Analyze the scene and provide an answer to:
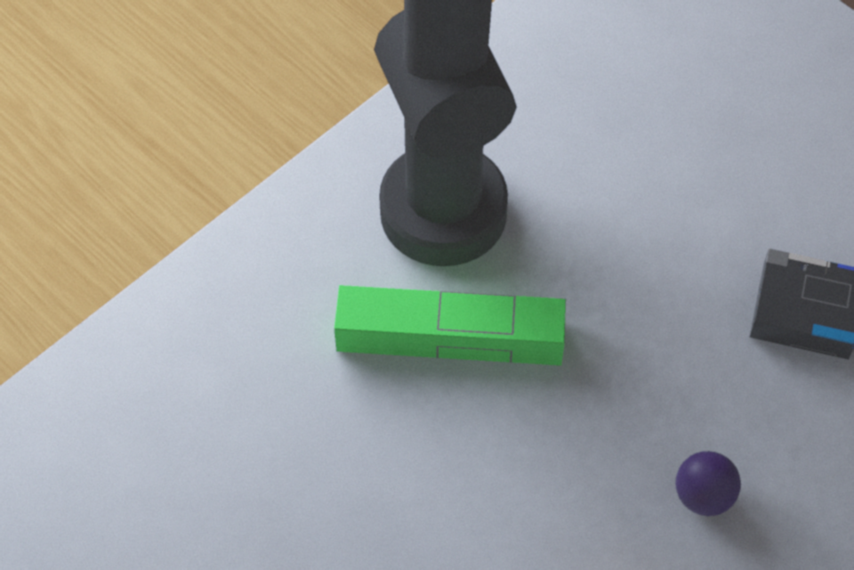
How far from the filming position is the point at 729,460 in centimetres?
133.2

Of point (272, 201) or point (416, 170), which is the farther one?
point (272, 201)

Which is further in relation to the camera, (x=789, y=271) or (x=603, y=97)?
(x=603, y=97)

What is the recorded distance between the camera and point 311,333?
1.438 meters

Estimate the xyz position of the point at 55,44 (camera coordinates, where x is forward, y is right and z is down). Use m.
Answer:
(2.378, -0.509, -0.330)

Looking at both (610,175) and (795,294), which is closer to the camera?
(795,294)

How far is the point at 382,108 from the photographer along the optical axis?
1557 millimetres

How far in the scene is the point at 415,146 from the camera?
137.2 cm

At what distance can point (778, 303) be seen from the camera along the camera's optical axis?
1.420 metres

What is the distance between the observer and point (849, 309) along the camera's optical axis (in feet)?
4.647

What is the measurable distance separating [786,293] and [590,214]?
0.184 meters

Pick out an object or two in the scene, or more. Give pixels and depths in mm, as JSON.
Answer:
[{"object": "ball", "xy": [708, 483], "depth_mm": 1315}]

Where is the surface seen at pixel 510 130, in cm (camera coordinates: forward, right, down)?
(154.4, 7.4, -13.7)

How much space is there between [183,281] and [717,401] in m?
0.455

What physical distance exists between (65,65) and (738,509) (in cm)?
133.1

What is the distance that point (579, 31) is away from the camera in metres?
1.601

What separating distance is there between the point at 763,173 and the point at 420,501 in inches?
17.02

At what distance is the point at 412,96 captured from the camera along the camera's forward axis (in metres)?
1.298
